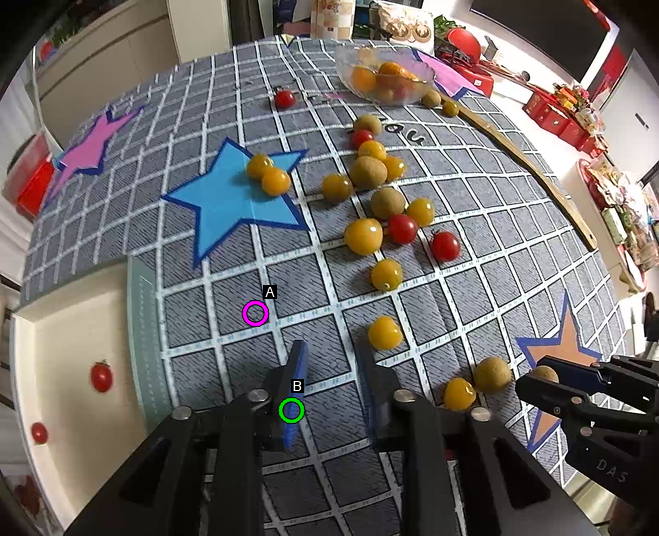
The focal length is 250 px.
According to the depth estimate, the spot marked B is 73 mm from the camera.
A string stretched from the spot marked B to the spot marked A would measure 88 mm.
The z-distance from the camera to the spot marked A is 151 mm.
